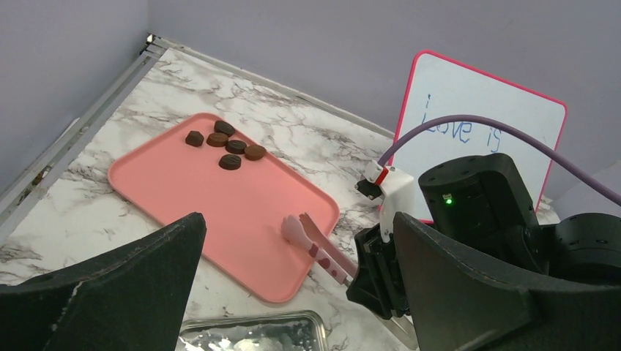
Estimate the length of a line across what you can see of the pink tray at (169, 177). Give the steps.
True span ≈ 30.7 cm
Edges: (149, 141), (312, 260)
Span in pixels = sqrt((312 - 149)^2 + (260 - 141)^2) = 202 px
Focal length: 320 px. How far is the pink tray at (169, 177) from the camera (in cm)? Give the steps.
Depth = focal length * true span / span in pixels = 320 * 30.7 / 202 = 48.6 cm
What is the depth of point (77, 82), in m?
0.482
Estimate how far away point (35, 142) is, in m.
0.428
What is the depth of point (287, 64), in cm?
71.1
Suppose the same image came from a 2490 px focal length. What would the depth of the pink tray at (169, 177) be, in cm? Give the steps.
Depth = focal length * true span / span in pixels = 2490 * 30.7 / 202 = 378.4 cm
